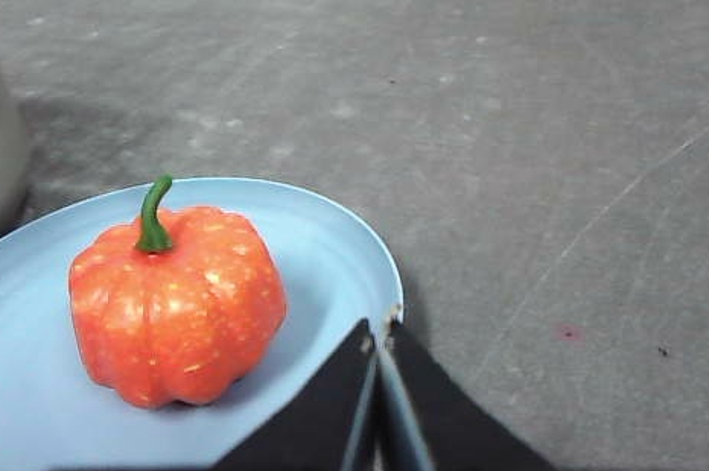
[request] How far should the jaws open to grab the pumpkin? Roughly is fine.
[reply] ~8 centimeters
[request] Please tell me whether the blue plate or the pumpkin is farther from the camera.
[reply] The blue plate
